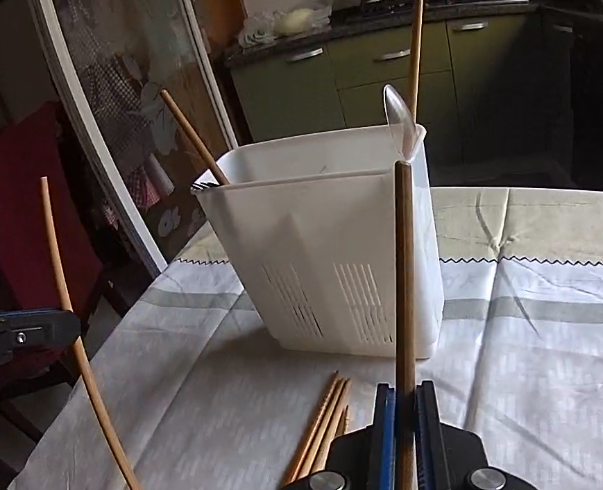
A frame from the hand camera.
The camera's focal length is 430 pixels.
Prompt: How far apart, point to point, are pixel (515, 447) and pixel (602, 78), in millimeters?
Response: 1299 mm

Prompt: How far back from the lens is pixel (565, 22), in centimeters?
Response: 115.2 cm

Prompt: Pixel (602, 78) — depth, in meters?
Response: 1.016 m

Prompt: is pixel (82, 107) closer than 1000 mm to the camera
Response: Yes

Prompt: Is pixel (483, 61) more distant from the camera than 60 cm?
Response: Yes

